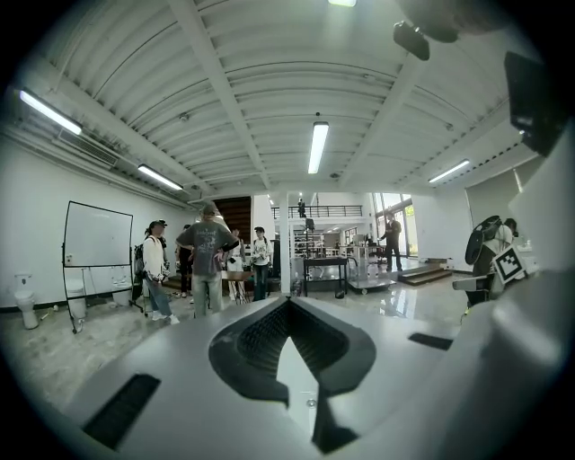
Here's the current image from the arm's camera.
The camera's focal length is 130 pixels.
[request] If you measured from the camera, would point 336,136 or point 175,273 be closer?
[reply] point 336,136
[request] How far away does point 266,191 sit from the point where this was shot, in metres?
[reply] 3.59 metres
[request] what depth is point 262,253 at
Give it in metres.
[reply] 2.70 metres
[request] Give an estimate of the distance between point 262,253 and point 181,211. Give it in metres.
[reply] 3.49 metres
